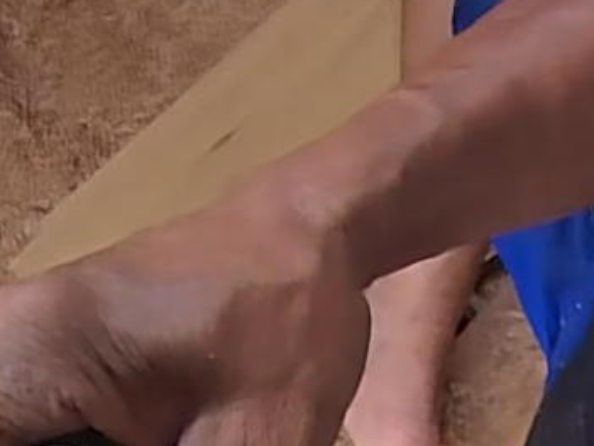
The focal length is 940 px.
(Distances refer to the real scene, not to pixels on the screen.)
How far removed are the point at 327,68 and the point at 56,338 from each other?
75.3 cm

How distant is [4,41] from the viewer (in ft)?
3.253

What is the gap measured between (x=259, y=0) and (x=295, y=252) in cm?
80.8

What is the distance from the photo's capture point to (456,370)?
70.9 cm

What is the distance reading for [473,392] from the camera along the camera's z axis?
0.706m

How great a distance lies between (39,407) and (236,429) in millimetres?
42

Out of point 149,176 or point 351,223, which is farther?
point 149,176

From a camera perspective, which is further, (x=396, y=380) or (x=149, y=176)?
(x=149, y=176)

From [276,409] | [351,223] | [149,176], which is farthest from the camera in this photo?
[149,176]

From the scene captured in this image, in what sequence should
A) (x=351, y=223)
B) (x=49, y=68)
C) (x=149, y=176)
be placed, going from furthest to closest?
(x=49, y=68)
(x=149, y=176)
(x=351, y=223)

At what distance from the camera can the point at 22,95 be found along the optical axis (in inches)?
38.92

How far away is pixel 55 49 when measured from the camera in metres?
0.990

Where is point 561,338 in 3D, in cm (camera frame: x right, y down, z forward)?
(15.1, 6.6, 55.5)

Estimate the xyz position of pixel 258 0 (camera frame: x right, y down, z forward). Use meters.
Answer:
(-0.042, -0.237, 0.992)

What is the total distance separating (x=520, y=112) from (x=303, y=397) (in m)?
0.139

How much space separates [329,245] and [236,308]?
37 mm

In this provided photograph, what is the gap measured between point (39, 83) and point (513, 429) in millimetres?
598

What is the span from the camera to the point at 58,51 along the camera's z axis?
0.989 m

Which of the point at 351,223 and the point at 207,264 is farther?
the point at 351,223

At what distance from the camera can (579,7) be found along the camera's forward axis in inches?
13.10

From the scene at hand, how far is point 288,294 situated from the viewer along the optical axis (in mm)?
211

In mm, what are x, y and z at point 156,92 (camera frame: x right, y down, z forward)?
(-146, -136, 964)

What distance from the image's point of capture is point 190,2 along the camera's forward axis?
3.198ft
